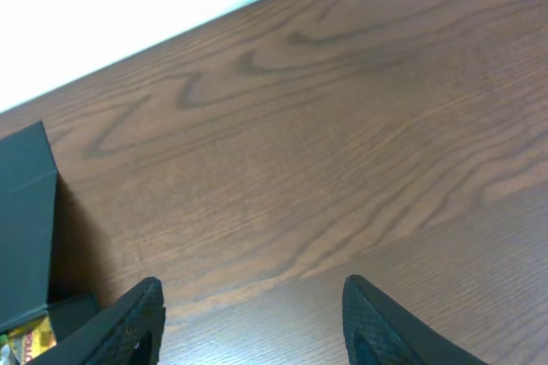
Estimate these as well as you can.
Question: the yellow Le-mond packet relative to the jaws, all three axes please
Use a full sentence.
Answer: Reaching the yellow Le-mond packet means the fingers travel 24.6 cm left, 24.3 cm down and 18.8 cm forward.

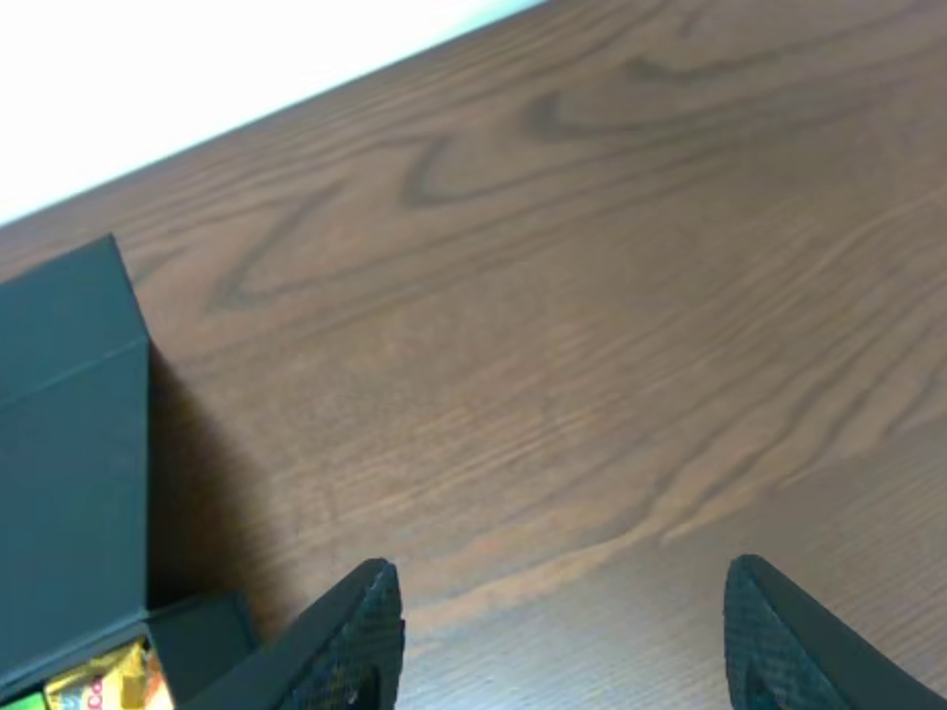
Question: the yellow Le-mond packet relative to the jaws, all three axes please
Use a full sentence.
Answer: Reaching the yellow Le-mond packet means the fingers travel 24.1 cm left, 22.9 cm down and 16.9 cm forward.

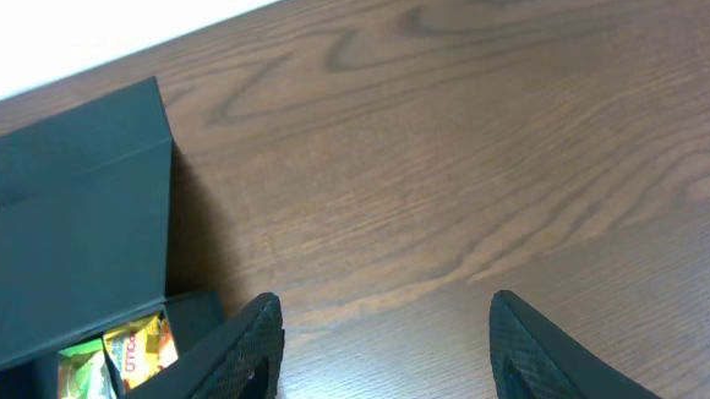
Question: the green snack packet relative to the jaws, all three axes please
Use a full sentence.
Answer: Reaching the green snack packet means the fingers travel 26.8 cm left, 23.6 cm down and 17.4 cm forward.

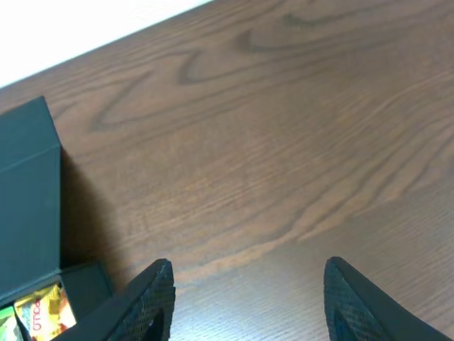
Question: the green snack packet relative to the jaws, all three axes please
Use a full sentence.
Answer: Reaching the green snack packet means the fingers travel 27.4 cm left, 23.5 cm down and 16.7 cm forward.

